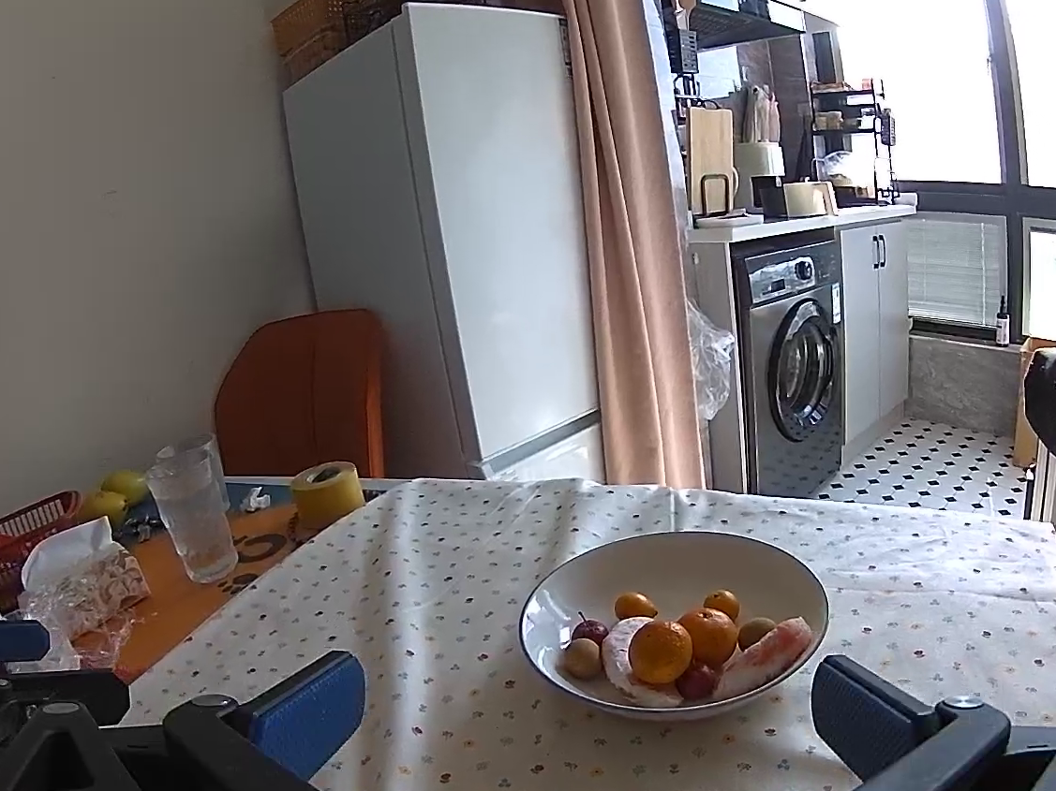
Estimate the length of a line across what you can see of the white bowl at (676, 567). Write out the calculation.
Real span ≈ 20.2 cm
Edges: (519, 627), (826, 627)
Apparent span = 826 − 519 = 307 px
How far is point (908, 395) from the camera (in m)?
2.76
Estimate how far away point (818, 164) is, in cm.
261.0
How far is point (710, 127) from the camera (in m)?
1.68
